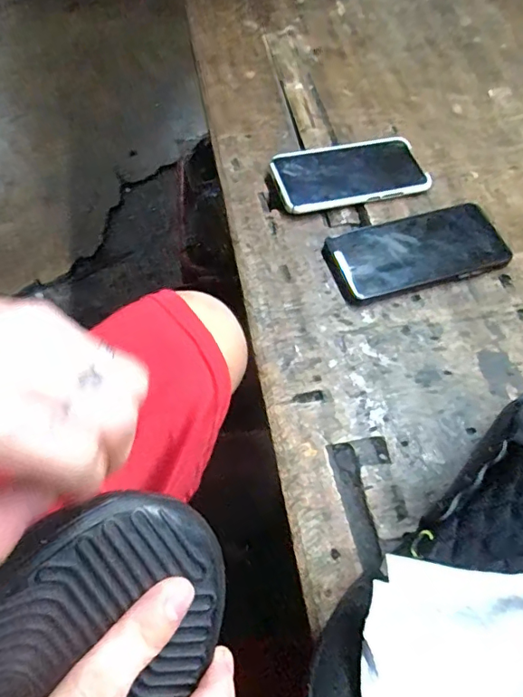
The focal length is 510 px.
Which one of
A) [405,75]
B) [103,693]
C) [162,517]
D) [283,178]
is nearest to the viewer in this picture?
[103,693]

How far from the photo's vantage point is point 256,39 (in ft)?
2.180

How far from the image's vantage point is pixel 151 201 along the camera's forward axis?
1439mm

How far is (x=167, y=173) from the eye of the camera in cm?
145.7

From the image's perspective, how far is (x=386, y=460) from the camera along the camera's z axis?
0.396 meters

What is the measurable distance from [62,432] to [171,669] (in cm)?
11.3

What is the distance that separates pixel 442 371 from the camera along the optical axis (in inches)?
17.11

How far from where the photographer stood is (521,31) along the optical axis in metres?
0.709

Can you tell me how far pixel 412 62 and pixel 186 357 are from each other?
1.800 feet

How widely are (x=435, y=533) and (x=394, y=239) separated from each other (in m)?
0.290

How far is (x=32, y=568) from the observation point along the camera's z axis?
0.178 m

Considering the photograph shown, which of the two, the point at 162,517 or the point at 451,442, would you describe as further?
the point at 451,442

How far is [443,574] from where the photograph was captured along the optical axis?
0.282 m

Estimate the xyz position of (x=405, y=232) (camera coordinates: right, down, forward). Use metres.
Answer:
(0.142, -0.114, 0.498)

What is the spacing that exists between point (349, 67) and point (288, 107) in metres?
0.114

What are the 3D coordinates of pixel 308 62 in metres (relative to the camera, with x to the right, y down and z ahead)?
(0.059, -0.362, 0.644)

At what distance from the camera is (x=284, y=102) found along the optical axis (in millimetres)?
601

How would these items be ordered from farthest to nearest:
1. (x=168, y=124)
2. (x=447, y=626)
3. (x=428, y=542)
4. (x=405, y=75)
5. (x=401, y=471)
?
(x=168, y=124), (x=405, y=75), (x=401, y=471), (x=428, y=542), (x=447, y=626)

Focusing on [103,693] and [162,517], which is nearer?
[103,693]

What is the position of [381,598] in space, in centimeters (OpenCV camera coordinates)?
(6.6, 13.8, 28.0)

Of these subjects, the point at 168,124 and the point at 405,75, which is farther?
the point at 168,124

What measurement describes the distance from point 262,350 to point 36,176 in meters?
1.377

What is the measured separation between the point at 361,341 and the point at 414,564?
20.3 cm
